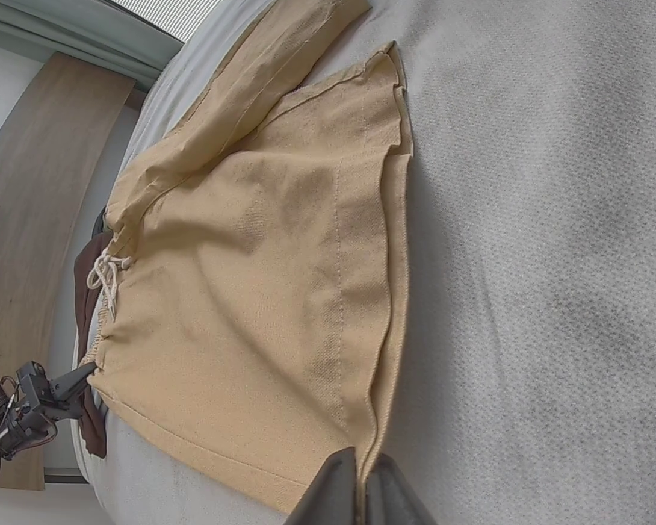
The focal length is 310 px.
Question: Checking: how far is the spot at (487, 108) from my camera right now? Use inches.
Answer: 4 in

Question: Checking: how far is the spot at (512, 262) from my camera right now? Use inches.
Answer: 4 in

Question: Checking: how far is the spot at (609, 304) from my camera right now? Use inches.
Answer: 3 in

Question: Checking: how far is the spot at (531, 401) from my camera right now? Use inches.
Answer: 3 in

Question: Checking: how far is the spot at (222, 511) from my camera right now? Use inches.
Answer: 6 in

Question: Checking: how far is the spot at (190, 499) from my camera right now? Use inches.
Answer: 8 in

